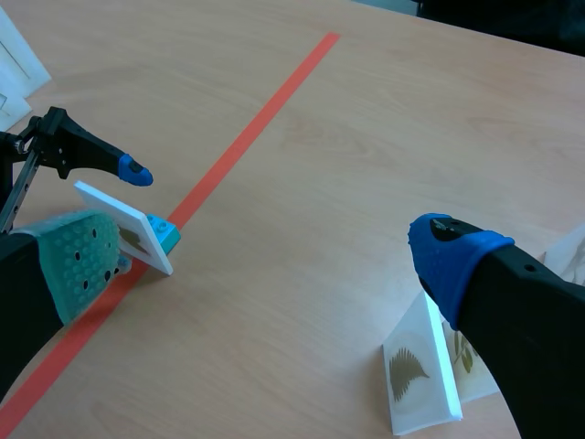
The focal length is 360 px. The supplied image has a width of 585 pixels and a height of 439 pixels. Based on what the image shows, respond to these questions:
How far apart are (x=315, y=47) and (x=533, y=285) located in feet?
1.696

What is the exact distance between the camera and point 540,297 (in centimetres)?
6.6

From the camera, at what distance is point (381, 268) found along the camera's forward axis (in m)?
0.329

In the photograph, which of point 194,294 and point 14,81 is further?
point 14,81

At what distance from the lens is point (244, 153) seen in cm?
40.7

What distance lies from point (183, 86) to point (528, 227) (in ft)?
1.444

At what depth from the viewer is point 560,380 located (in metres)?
0.062

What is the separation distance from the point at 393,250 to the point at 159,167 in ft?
0.875

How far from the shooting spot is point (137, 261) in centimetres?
33.7

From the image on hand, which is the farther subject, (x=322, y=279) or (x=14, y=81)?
(x=14, y=81)

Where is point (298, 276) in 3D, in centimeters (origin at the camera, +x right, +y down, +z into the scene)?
(0.0, 5.4, 32.6)

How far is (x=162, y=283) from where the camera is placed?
32.5 cm

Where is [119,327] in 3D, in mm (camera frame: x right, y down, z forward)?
(-153, 94, 304)

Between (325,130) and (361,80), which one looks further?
(361,80)

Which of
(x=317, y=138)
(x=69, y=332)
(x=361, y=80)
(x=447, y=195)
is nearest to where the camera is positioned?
(x=69, y=332)

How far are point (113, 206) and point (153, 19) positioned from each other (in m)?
0.442

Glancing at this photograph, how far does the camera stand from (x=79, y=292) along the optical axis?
96 mm

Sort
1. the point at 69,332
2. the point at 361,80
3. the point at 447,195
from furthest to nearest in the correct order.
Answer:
the point at 361,80 > the point at 447,195 > the point at 69,332

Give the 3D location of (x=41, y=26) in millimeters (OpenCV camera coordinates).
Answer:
(-408, -304, 561)

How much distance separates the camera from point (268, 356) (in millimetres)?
290

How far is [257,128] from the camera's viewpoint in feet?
1.405

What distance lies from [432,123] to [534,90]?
154 mm

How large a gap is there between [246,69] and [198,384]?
15.55 inches
